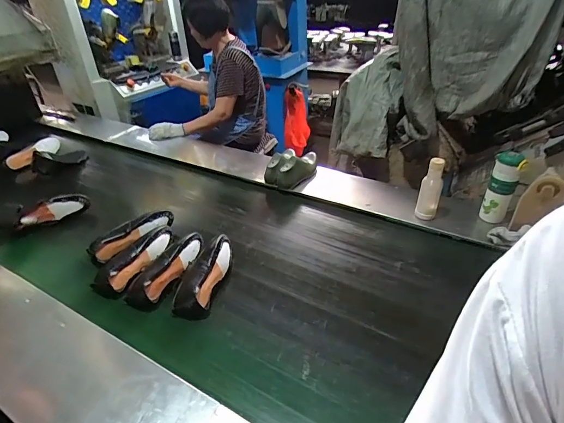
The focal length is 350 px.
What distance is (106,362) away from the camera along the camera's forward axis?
774mm

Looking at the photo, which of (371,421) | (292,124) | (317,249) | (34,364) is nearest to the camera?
(371,421)

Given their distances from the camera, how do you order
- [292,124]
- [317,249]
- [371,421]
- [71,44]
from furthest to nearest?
[292,124] > [71,44] > [317,249] > [371,421]

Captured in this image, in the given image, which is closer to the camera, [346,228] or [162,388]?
[162,388]

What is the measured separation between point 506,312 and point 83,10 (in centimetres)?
257.7

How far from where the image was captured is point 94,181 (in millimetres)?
1627

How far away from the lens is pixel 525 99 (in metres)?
1.36

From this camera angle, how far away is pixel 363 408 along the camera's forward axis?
709 millimetres

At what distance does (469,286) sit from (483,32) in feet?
3.30

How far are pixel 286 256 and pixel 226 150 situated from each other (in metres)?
0.87

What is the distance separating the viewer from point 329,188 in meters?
1.39

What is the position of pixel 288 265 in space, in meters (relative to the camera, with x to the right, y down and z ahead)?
(0.020, 0.161, 1.051)

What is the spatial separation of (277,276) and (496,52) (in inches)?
47.38

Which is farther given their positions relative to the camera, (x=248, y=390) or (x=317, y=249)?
(x=317, y=249)

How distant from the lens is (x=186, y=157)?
2.22 meters

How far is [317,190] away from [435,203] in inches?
16.85

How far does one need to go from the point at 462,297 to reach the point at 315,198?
602 mm

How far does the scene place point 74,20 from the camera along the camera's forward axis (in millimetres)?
1933

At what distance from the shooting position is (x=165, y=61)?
250.7 cm

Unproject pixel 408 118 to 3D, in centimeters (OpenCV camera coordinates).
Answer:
(55.8, -41.2, 155.9)

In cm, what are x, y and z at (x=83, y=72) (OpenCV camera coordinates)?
(-121.9, -85.6, 217.3)

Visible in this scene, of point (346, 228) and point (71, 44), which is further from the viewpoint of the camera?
point (71, 44)

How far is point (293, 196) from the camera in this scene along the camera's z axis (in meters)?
1.35
